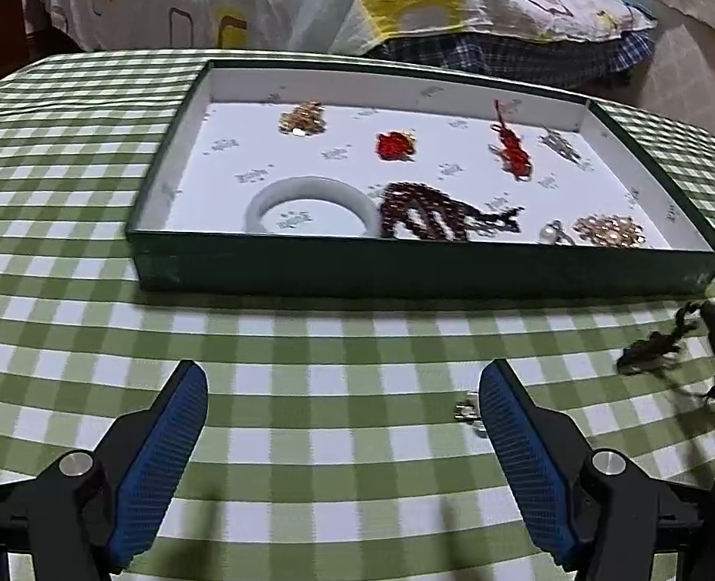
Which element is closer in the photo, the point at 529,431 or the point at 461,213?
the point at 529,431

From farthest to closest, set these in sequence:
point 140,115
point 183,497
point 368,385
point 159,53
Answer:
1. point 159,53
2. point 140,115
3. point 368,385
4. point 183,497

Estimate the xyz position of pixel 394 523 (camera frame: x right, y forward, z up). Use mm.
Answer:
(12, 145, -78)

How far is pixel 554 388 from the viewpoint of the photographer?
0.190 meters

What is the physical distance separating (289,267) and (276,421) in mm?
64

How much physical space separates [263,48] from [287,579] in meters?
0.641

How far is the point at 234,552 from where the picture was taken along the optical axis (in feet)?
0.427

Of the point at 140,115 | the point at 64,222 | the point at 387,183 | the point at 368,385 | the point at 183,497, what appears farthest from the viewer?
the point at 140,115

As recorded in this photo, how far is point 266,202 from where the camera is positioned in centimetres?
24.3

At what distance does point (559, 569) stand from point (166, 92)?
441mm

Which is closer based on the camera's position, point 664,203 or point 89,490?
point 89,490

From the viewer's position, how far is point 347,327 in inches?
7.93

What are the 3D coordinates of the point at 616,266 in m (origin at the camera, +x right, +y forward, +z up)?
(0.130, 0.213, 0.010)

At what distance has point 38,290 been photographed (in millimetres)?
188

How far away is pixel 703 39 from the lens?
115.1 cm

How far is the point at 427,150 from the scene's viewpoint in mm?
315

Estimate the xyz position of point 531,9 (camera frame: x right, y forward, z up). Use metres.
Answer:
(0.336, 0.742, 0.523)

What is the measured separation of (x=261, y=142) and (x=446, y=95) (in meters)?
0.157

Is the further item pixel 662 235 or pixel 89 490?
pixel 662 235

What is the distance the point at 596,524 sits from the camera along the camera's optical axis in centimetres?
6.7

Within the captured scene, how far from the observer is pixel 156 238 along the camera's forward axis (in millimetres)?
176

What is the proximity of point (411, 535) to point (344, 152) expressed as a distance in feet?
0.771

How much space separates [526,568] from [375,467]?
66 millimetres
